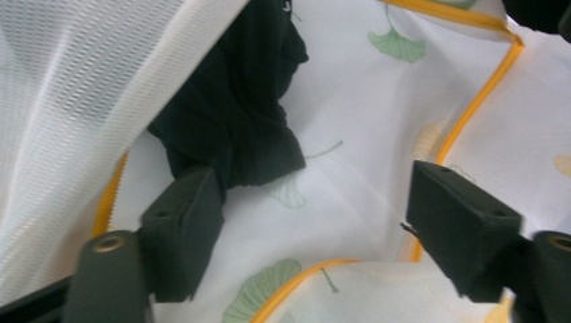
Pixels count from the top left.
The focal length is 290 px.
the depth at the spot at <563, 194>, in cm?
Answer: 23.0
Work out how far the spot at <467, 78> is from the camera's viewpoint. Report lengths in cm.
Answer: 24.1
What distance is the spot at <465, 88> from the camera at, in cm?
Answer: 23.6
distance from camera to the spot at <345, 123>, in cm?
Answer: 19.0
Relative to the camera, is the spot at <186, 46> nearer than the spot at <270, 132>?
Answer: Yes
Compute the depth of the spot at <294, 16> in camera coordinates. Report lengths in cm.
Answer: 20.9
